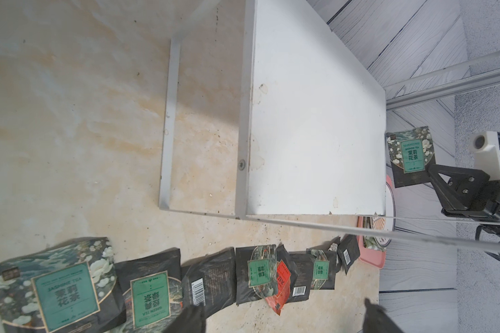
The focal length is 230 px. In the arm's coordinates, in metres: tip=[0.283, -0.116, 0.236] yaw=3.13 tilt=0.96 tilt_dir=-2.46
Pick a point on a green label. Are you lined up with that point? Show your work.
Green label: at (408, 155)
Spot straight below the gripper: (123, 244)
Gap right in the image ~ 0.344 m
Gap up in the image ~ 0.114 m
Image right, in the arm's axes = (cos(yaw), sin(yaw)) = (cos(3.13), sin(3.13)) = (-1.000, 0.012)
Image up, in the arm's axes = (-sin(yaw), cos(yaw)) = (-0.012, -1.000)
Move = gap right * image right + gap up * image up = 0.344 * (-1.000, 0.012) + 0.114 * (-0.012, -1.000) = (-0.345, -0.110) m
Target = tip + move = (0.283, -0.116) + (-0.345, -0.110) = (-0.062, -0.226) m
Length of the move = sqrt((-0.345)**2 + (-0.110)**2) = 0.362 m
Lined up (within 0.02 m)? 0.362 >= 0.02, so no
